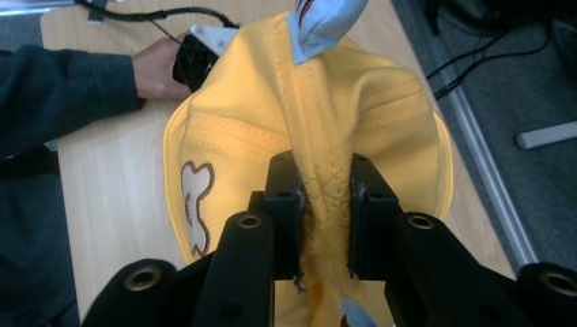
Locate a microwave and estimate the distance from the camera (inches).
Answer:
I can't answer that: there isn't a microwave in the photo.
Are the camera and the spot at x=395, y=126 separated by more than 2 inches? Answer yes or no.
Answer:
yes
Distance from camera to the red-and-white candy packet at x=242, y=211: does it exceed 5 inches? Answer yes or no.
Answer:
I can't tell, because I don't see any red-and-white candy packet.
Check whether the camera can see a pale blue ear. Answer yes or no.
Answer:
yes
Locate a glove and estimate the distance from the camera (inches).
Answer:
There isn't a glove in this view.
